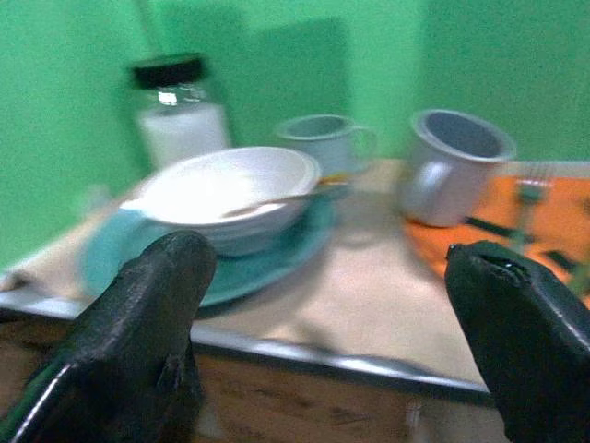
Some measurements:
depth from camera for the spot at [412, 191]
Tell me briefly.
The depth of the spot at [412, 191] is 0.319m.

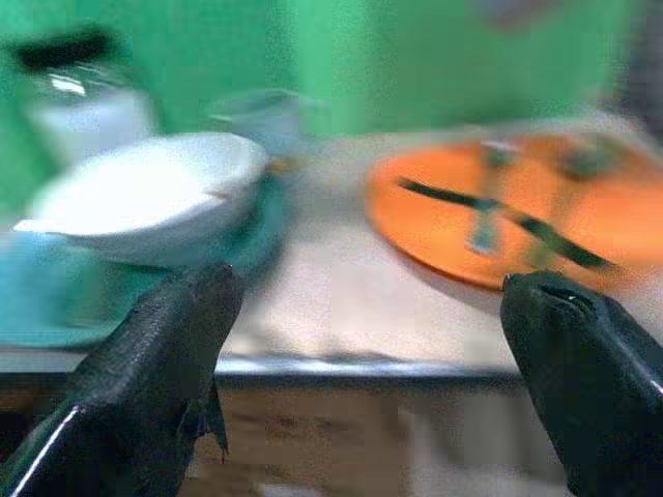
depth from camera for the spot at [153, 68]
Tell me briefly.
The depth of the spot at [153, 68] is 0.464m.

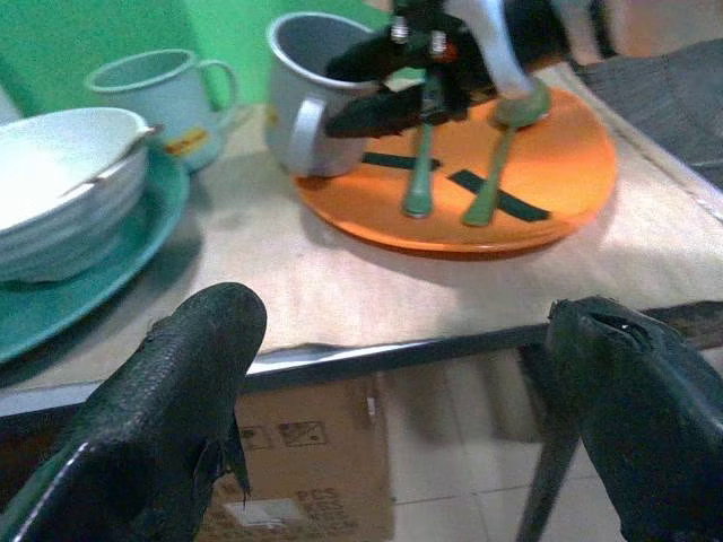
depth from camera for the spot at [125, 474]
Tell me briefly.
The depth of the spot at [125, 474] is 0.056m.

